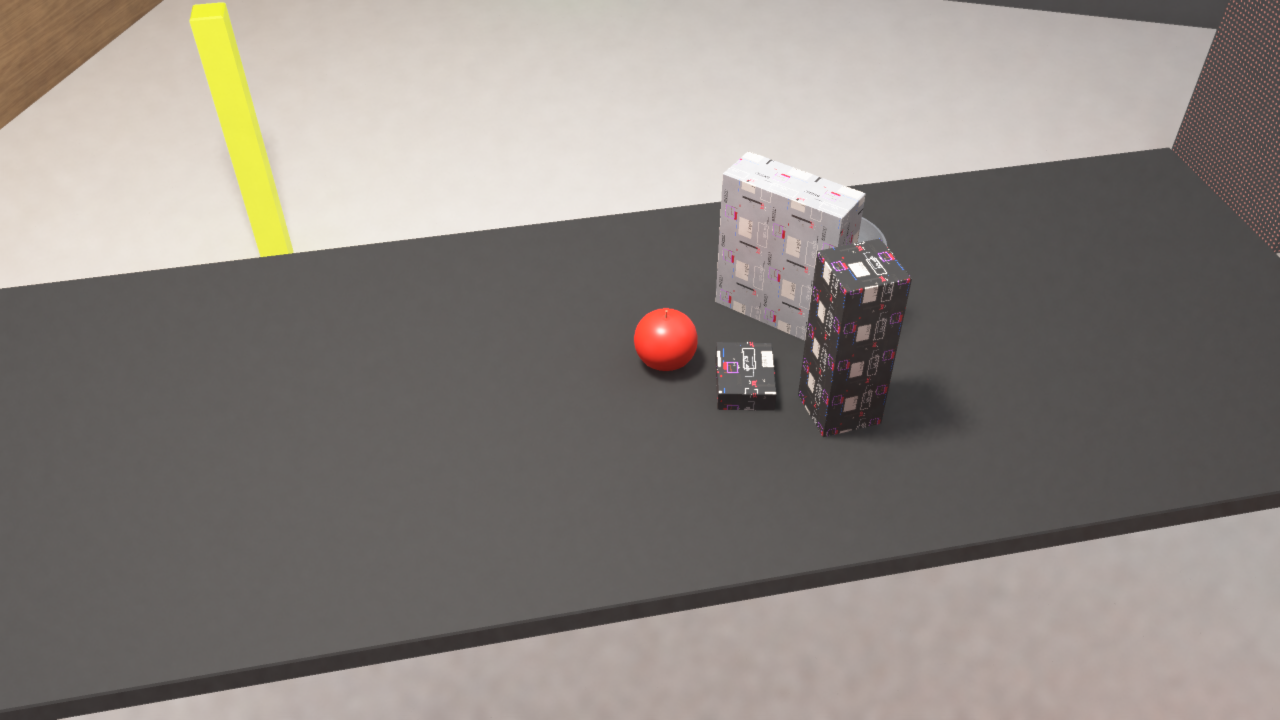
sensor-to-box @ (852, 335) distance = 1.12 metres
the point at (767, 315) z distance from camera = 1.35 metres
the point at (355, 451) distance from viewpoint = 1.21 metres
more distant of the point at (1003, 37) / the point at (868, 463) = The point at (1003, 37)
